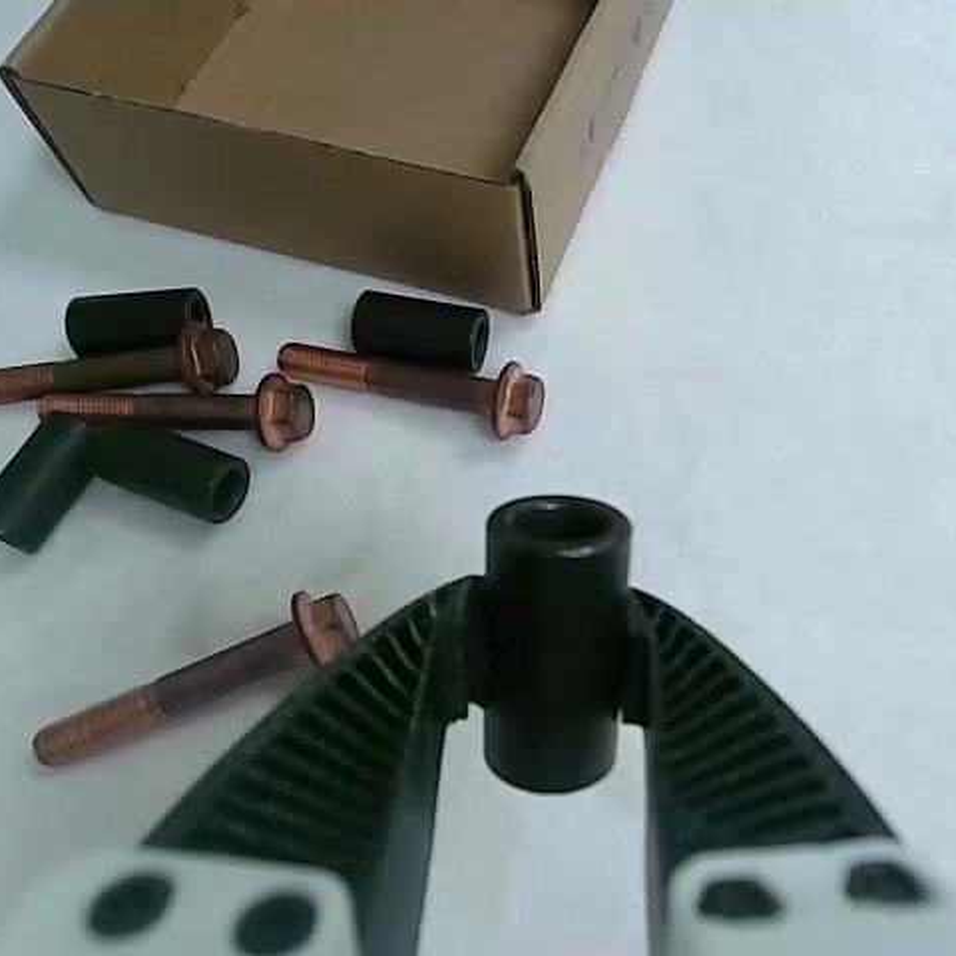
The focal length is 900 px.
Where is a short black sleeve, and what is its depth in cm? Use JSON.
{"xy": [558, 668], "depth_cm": 13.0}
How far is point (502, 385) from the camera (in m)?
0.229
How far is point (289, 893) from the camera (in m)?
0.074
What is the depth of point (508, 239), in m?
0.231
